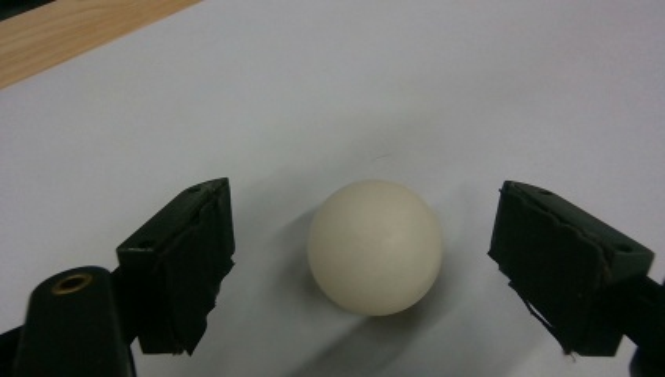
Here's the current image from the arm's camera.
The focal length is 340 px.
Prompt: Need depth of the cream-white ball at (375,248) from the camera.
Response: 3.4 inches

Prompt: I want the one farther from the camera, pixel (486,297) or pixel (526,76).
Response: pixel (526,76)

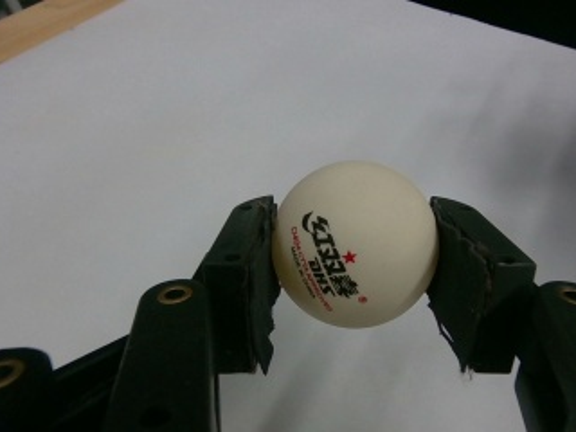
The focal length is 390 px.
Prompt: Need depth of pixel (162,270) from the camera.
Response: 7.5 inches

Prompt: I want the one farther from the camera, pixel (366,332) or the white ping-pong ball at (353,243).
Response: pixel (366,332)

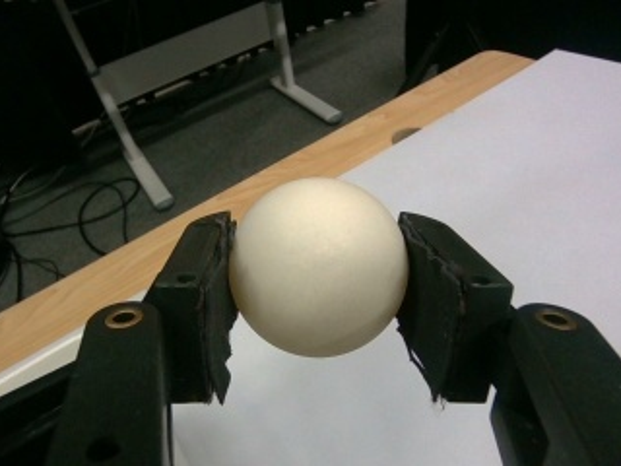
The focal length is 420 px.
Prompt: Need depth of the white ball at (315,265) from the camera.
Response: 3.3 inches

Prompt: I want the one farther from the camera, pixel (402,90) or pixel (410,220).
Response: pixel (402,90)

